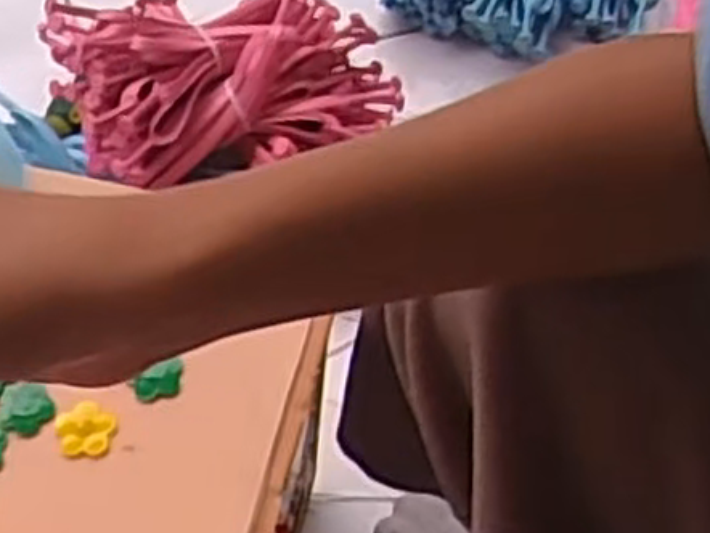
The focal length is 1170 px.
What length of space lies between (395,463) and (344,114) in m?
0.299

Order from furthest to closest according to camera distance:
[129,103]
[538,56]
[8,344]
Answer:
1. [538,56]
2. [129,103]
3. [8,344]

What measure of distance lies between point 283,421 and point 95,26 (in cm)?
38.8

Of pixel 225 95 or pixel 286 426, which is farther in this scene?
pixel 225 95

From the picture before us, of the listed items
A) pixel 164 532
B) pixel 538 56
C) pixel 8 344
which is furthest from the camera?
pixel 538 56

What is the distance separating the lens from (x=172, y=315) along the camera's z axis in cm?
26.4

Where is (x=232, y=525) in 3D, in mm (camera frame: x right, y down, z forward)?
(-48, 100, 459)

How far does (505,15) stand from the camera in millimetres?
877

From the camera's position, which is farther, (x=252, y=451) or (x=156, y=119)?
(x=156, y=119)

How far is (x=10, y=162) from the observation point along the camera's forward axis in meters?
0.542

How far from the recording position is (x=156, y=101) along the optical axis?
764 mm

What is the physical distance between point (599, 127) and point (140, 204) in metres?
0.132

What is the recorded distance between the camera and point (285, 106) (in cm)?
80.3

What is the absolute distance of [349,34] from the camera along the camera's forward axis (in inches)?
31.61

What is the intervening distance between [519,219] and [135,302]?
115mm

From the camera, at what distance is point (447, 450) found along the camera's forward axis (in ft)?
1.411

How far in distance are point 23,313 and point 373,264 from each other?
0.309 feet

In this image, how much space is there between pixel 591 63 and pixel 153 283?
0.508ft

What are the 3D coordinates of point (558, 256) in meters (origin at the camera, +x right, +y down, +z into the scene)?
(0.059, -0.003, 0.341)

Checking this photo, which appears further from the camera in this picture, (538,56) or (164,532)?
(538,56)

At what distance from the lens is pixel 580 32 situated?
2.985ft

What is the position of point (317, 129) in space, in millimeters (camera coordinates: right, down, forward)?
(-26, -95, 806)

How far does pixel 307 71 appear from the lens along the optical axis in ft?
2.643
